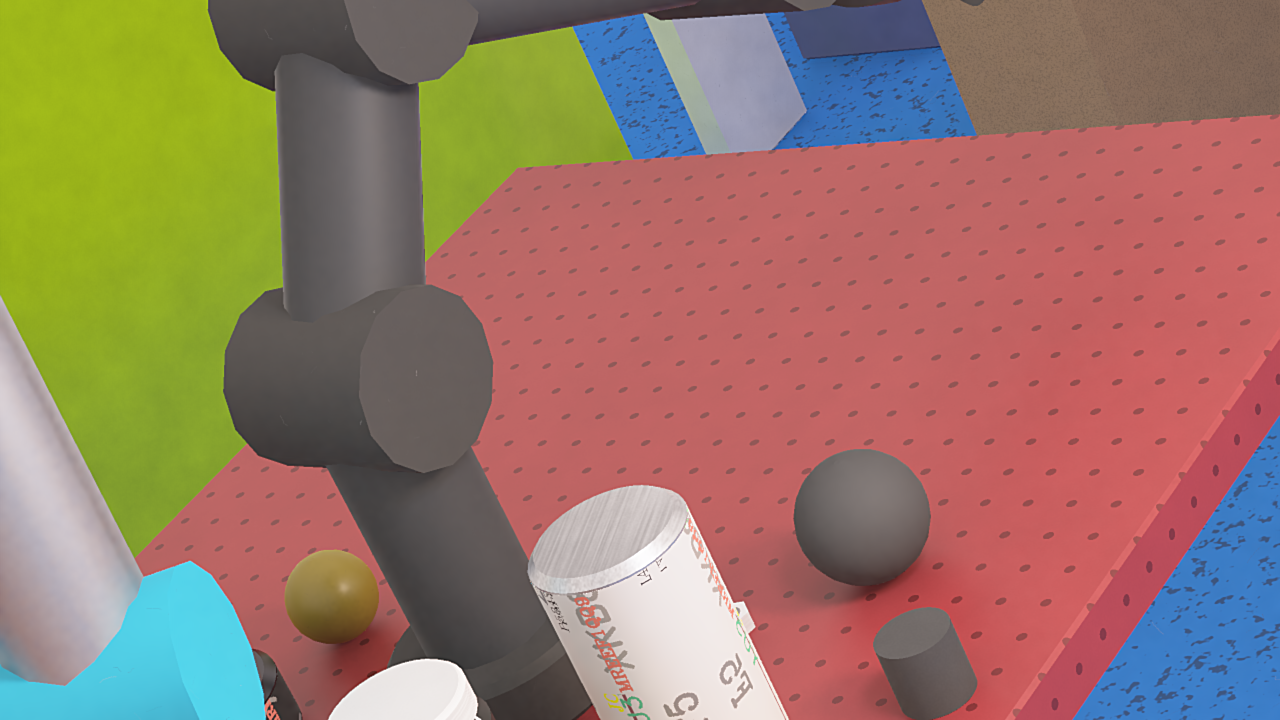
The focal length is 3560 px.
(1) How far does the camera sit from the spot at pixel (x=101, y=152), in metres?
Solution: 3.01
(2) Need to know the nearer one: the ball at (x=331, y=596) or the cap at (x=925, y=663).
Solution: cap
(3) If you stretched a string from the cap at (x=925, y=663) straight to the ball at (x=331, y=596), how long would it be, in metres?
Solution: 0.34
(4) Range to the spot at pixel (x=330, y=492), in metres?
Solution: 1.76
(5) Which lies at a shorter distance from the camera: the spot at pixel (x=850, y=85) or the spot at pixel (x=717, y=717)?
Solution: spot at pixel (x=717, y=717)
